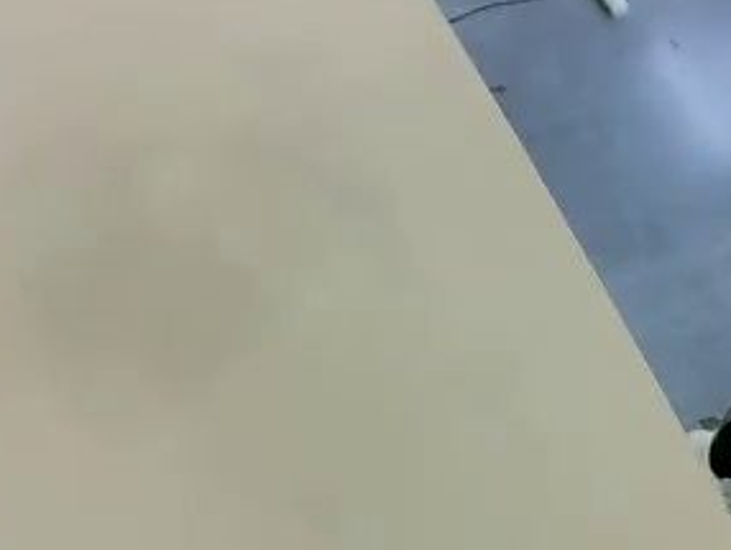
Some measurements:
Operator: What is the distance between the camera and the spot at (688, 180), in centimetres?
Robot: 224.7 centimetres.
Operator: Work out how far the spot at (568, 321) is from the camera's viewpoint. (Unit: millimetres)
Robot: 855 millimetres.
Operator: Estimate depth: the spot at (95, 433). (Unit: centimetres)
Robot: 70.8 centimetres.
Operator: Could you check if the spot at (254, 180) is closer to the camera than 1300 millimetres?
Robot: Yes.
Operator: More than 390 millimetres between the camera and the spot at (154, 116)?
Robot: Yes.
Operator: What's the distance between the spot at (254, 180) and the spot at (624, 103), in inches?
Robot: 67.1 inches.
